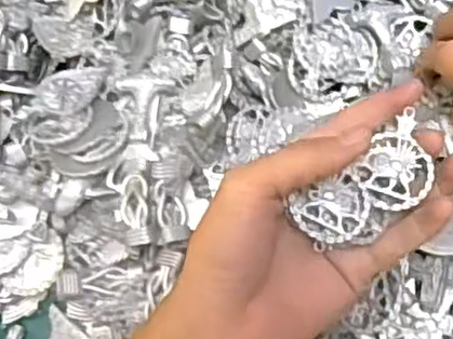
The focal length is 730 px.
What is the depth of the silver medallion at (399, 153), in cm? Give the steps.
Endpoints: (409, 106), (409, 209)
Physical size ≈ 4.5 cm
Apparent size = 209 - 106 = 103 px
Depth = focal length · physical size / apparent size = 730 · 4.5 / 103 = 31.9 cm
